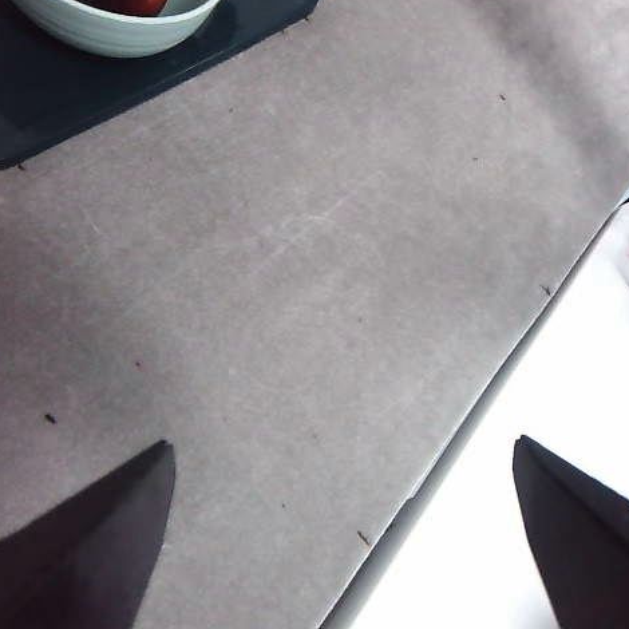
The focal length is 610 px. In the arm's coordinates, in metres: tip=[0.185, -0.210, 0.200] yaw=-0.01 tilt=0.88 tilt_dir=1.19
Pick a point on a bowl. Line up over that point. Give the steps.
Bowl: pixel (110, 27)
Where the gripper would land: (191, 536)
Offset right in the image ~ -0.070 m
Offset up in the image ~ 0.214 m
Image right, in the arm's axes = (cos(yaw), sin(yaw)) = (cos(-0.01), sin(-0.01)) = (1.000, -0.010)
Image up, in the arm's axes = (-sin(yaw), cos(yaw)) = (0.010, 1.000)
Move = offset right * image right + offset up * image up = -0.070 * (1.000, -0.010) + 0.214 * (0.010, 1.000) = (-0.068, 0.215) m
Target = tip + move = (0.185, -0.210) + (-0.068, 0.215) = (0.117, 0.005) m
Distance to move = sqrt((-0.068)**2 + 0.215**2) = 0.225 m
Lined up already (within 0.02 m)? 0.225 >= 0.02, so no
